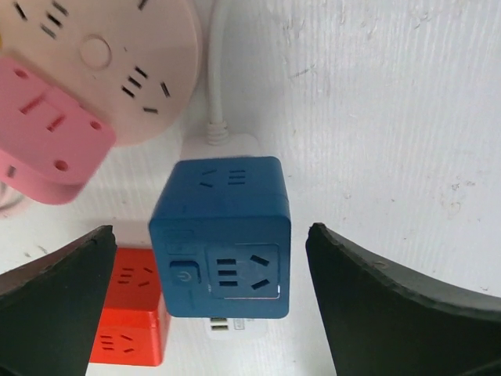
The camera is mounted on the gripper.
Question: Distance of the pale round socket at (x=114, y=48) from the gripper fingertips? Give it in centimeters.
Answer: My estimate: 9.6 cm.

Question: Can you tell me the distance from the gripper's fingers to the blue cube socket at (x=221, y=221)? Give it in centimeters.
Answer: About 1.9 cm straight-line.

